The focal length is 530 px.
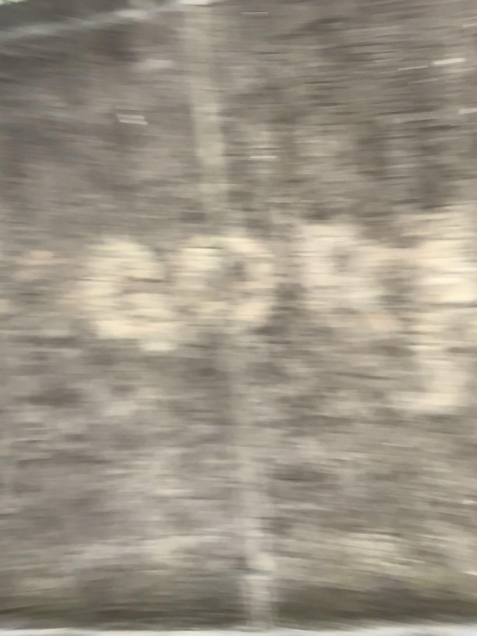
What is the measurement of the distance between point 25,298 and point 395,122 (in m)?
1.53

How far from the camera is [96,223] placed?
2.01 metres

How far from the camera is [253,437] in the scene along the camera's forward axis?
1984mm

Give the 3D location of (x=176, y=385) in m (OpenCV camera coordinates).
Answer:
(-0.24, 0.26, 2.00)

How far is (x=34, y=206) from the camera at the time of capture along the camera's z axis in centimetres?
203

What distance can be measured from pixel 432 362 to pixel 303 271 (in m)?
0.58

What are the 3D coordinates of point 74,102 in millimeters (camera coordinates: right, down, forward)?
(-620, -806, 2006)

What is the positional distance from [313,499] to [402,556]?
39 centimetres

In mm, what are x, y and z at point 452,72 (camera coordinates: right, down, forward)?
(776, -891, 1946)

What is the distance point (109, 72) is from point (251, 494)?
5.45 ft

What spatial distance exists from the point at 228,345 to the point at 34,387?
763 millimetres

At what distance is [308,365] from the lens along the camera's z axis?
6.49 ft

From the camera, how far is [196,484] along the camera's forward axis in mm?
1998

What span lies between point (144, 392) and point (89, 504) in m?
0.48

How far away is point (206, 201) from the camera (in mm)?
1982

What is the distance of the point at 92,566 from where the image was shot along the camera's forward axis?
2.03m

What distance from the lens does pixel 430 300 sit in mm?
1959

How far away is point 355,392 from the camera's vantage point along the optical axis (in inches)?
77.6
